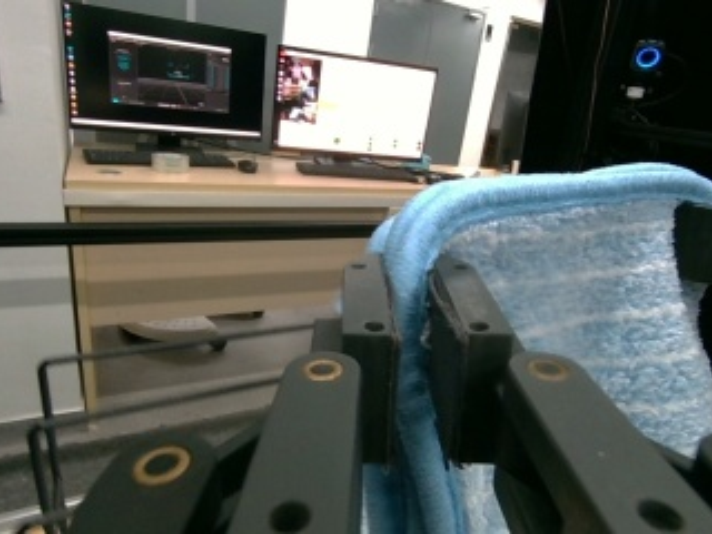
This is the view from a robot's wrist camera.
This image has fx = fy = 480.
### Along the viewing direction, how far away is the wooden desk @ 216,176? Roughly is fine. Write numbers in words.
One hundred forty centimetres

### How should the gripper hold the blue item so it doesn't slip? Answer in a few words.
Pinch its edge firmly between the jaws.

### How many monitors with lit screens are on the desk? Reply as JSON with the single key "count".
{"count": 2}

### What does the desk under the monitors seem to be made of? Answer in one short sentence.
It seems to be made of light-coloured wood or wood laminate.

